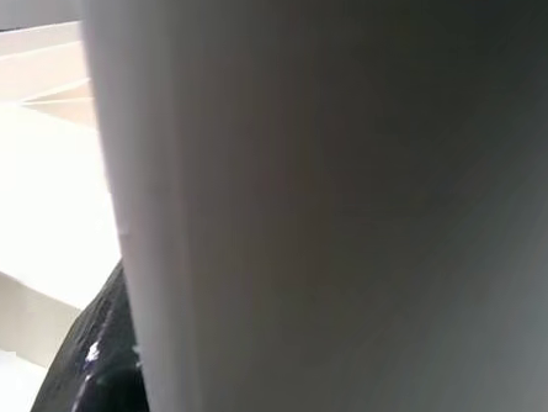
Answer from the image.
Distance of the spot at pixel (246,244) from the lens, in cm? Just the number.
7.0
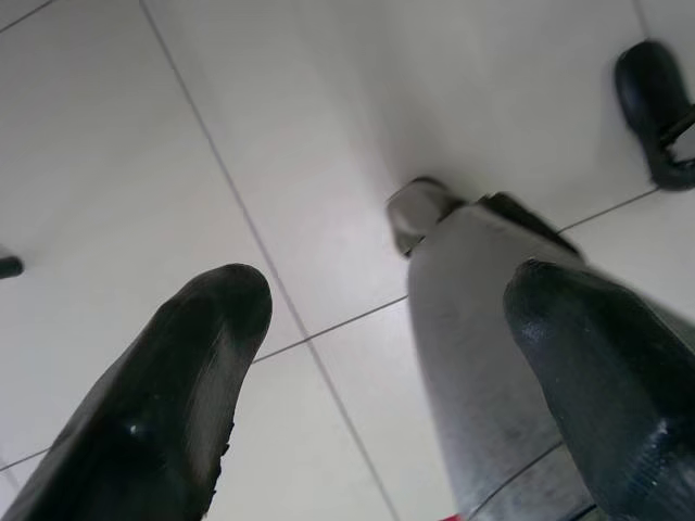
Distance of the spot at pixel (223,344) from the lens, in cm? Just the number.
7.6
